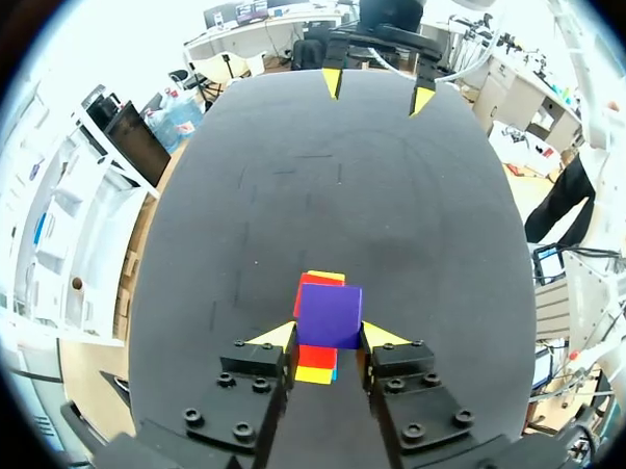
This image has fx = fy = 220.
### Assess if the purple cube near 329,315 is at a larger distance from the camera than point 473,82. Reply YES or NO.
NO.

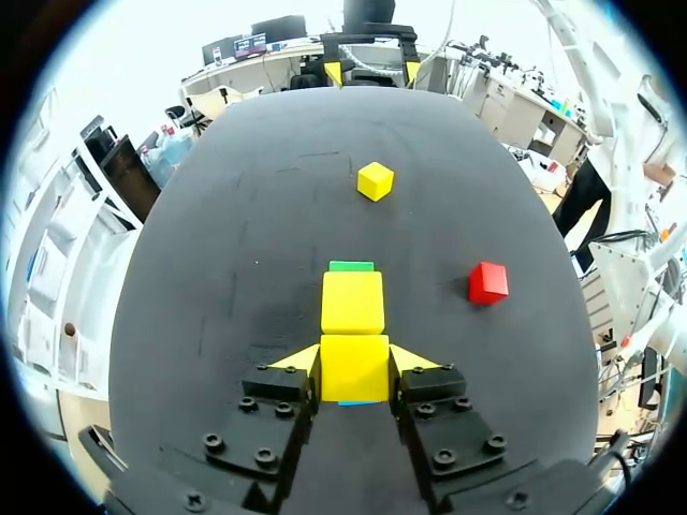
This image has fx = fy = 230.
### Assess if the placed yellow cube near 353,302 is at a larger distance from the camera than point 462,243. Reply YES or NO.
NO.

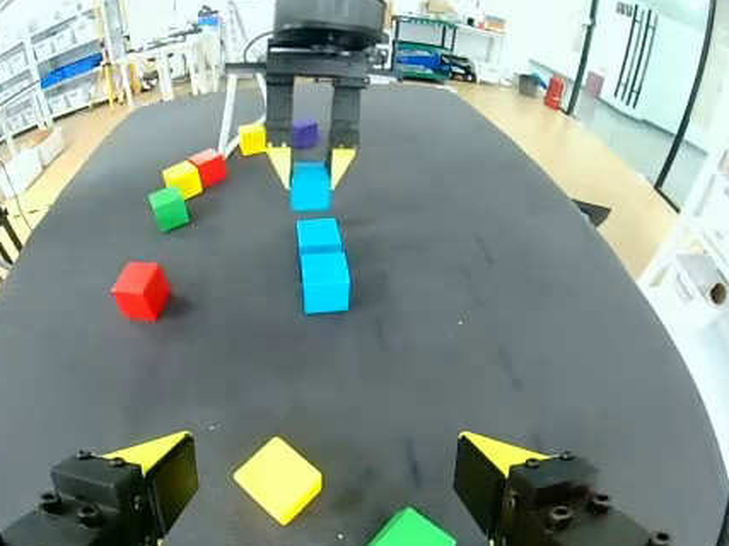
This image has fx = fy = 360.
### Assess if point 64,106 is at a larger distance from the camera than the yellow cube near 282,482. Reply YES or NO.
YES.

